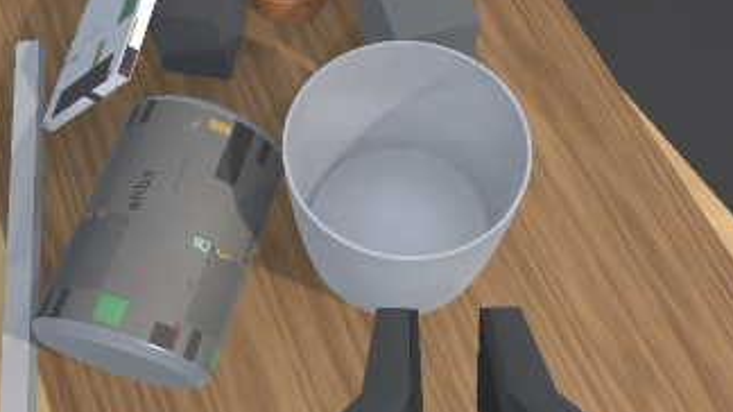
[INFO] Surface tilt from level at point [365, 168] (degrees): 1
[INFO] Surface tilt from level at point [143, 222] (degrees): 1
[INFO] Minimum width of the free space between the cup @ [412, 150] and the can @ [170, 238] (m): 0.008
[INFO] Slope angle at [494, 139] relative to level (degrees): 88
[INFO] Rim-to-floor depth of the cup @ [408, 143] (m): 0.083
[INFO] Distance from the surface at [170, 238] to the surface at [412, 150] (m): 0.144
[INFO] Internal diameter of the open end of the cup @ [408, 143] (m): 0.096
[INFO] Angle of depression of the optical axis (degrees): 65
